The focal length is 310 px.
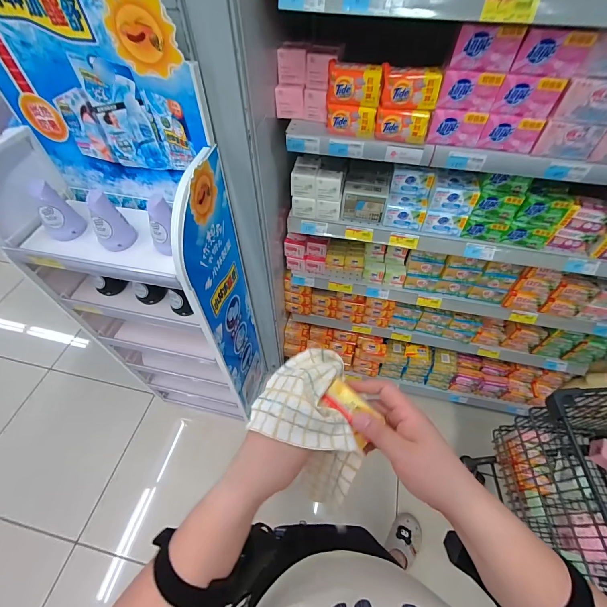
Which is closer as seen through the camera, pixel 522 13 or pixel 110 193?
pixel 522 13

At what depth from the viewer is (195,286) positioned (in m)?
0.654

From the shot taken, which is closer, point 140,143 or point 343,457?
point 343,457

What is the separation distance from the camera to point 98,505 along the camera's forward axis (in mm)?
1225

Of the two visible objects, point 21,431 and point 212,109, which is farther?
point 21,431

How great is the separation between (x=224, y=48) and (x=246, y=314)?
2.331 feet

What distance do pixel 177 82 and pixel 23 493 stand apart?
1828mm

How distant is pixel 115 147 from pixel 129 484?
1330 millimetres

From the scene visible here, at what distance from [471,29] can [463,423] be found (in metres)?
1.517

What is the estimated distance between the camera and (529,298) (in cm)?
100.5

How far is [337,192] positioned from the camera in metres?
0.845

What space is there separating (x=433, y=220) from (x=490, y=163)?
191mm

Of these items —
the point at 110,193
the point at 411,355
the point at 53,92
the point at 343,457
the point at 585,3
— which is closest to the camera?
the point at 343,457

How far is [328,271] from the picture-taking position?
43.66 inches

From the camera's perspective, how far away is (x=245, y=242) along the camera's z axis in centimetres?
86.8

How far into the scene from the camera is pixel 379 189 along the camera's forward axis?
85.8 cm

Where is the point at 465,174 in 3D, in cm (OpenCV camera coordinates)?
(43.5, -34.5, 82.6)

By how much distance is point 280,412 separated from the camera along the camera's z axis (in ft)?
0.981

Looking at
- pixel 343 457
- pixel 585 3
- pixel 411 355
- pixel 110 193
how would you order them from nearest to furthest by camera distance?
1. pixel 343 457
2. pixel 585 3
3. pixel 110 193
4. pixel 411 355

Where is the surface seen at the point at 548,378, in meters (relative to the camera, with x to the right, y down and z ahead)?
(1.034, 0.316, 1.300)

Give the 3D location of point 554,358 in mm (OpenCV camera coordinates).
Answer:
(988, 216, 1215)

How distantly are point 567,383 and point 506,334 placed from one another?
0.419 m

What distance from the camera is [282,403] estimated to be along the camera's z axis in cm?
30.1
